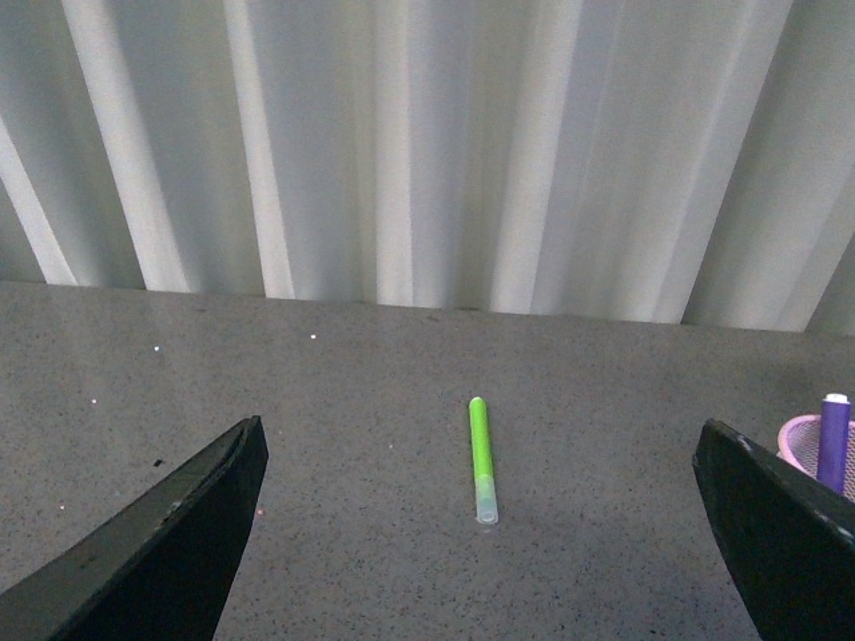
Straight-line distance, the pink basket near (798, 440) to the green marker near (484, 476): 23 centimeters.
